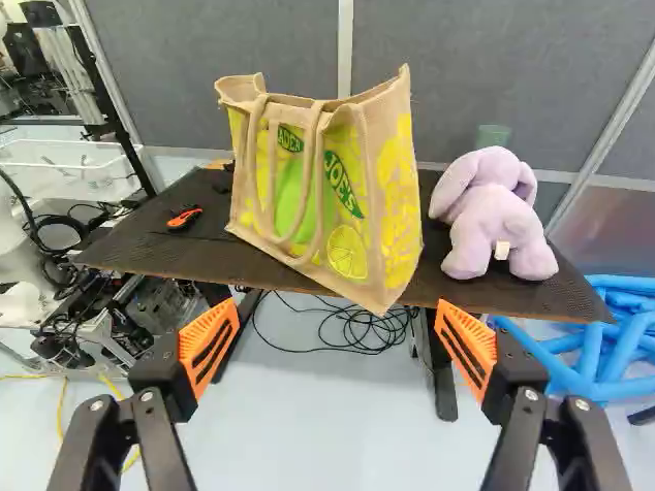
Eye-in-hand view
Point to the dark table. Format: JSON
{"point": [161, 240]}
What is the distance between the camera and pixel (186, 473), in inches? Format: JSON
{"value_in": 3.1}
